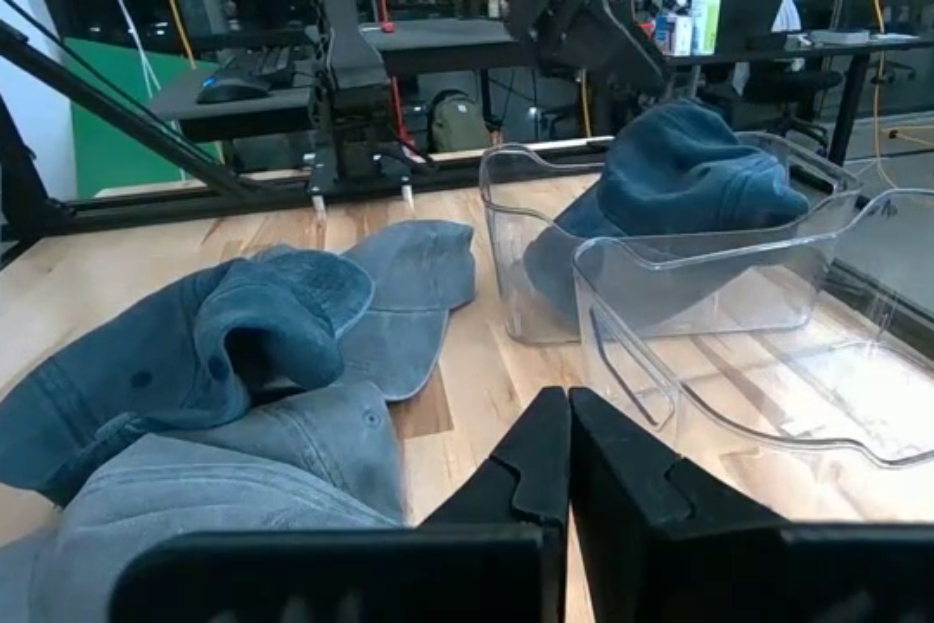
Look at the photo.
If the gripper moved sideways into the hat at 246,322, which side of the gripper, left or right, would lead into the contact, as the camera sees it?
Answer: left
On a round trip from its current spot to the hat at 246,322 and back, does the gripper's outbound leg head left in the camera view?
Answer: yes
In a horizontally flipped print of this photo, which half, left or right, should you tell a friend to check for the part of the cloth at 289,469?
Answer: right
